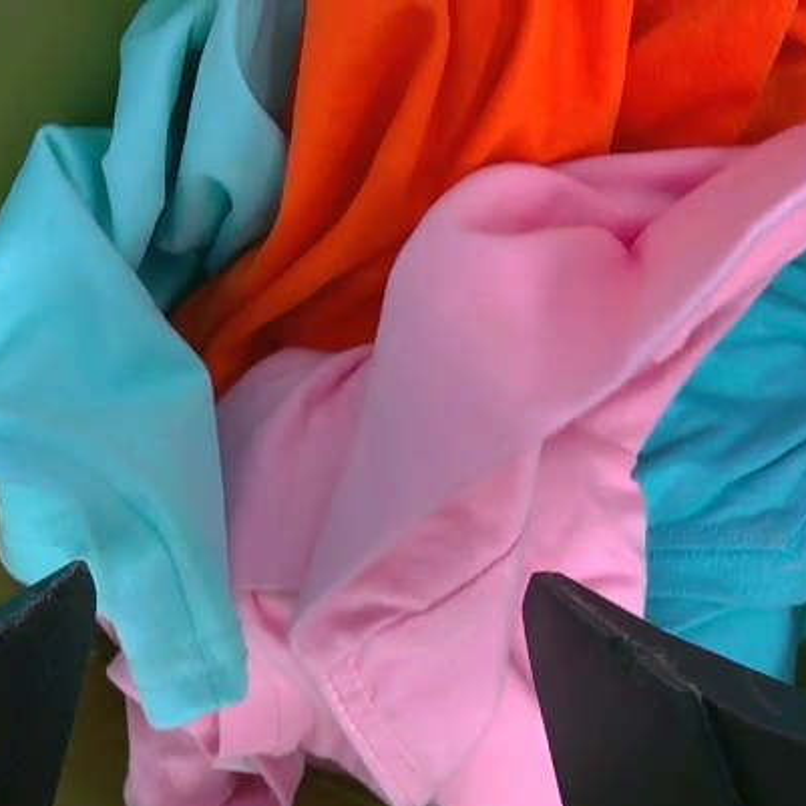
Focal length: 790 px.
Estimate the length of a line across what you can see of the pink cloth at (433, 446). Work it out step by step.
Real span ≈ 10.5 cm
Endpoints: (261, 366), (643, 545)
Apparent span = sqrt((643 - 261)^2 + (545 - 366)^2) = 422 px
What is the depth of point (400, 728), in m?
0.185
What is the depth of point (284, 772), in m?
0.224
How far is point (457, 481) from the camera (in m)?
0.164
